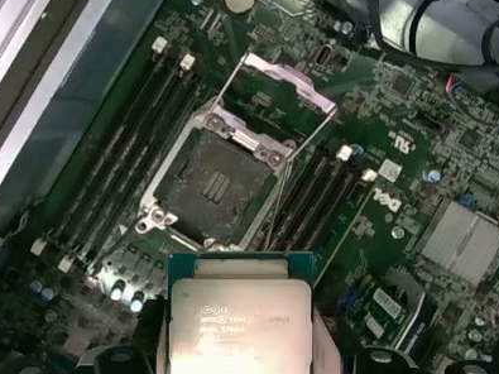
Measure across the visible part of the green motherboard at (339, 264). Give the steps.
Real span ~ 30.7 cm
Opposite edges: (90, 127), (492, 349)
Apparent span = sqrt((492 - 90)**2 + (349 - 127)**2) = 459 px
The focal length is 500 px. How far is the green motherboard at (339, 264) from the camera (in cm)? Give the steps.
Depth = focal length * real span / apparent span = 500 * 30.7 / 459 = 33.4 cm
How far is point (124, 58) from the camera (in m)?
0.32
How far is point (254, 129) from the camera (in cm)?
32.4
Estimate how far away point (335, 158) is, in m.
0.32
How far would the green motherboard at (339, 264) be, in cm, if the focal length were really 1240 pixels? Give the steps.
Depth = focal length * real span / apparent span = 1240 * 30.7 / 459 = 82.9 cm
